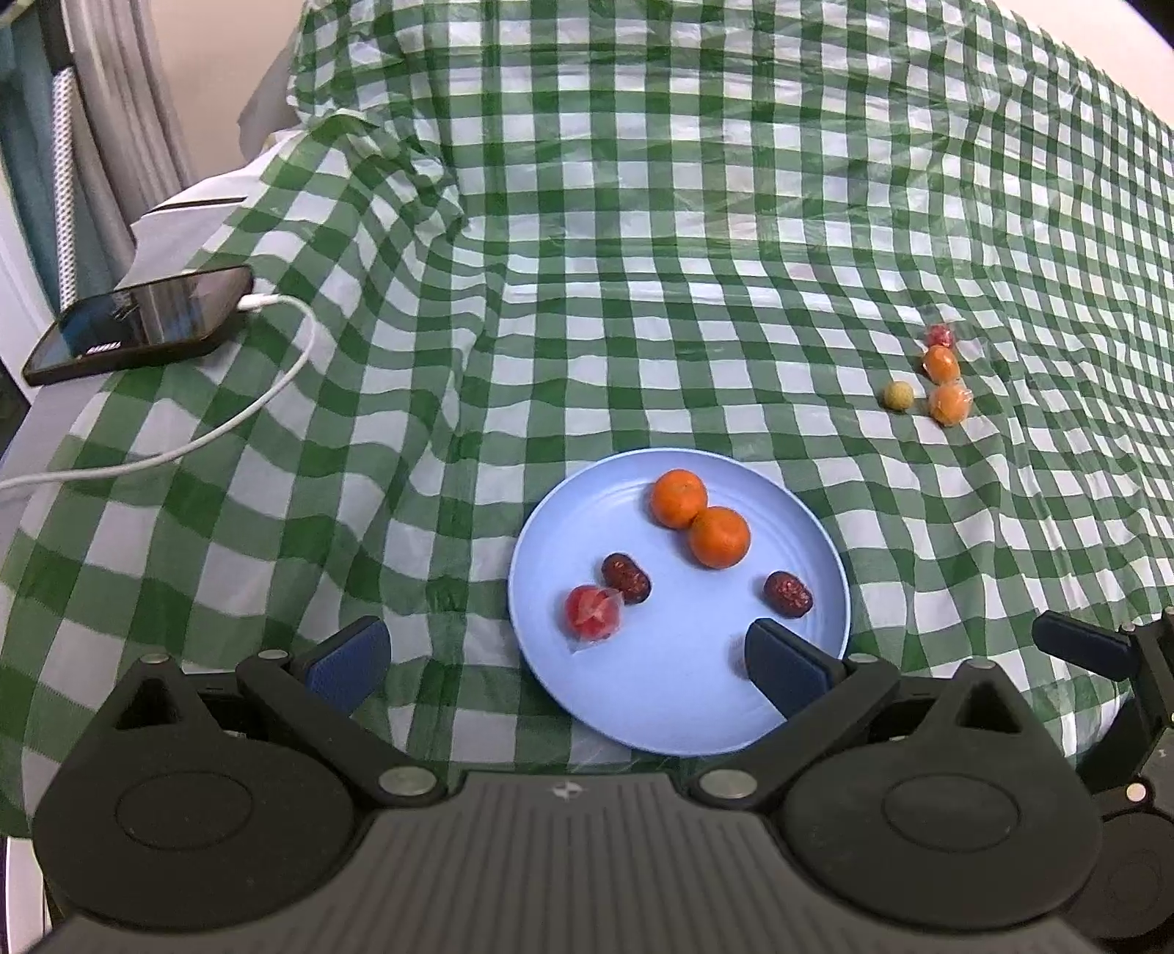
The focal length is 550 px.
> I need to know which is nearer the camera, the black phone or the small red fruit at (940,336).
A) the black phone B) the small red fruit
A)
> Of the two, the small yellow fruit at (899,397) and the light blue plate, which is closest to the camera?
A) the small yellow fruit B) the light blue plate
B)
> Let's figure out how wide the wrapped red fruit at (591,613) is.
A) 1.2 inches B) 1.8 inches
A)
